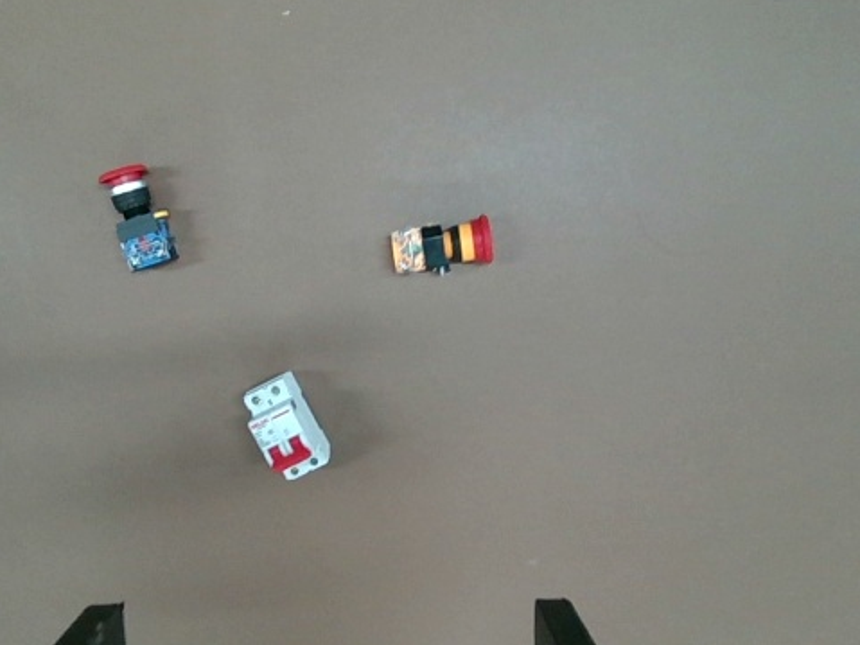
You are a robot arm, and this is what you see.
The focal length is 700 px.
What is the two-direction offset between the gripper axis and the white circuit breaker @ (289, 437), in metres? left: 0.050; down: 0.040
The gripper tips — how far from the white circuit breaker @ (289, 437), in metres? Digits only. 0.362
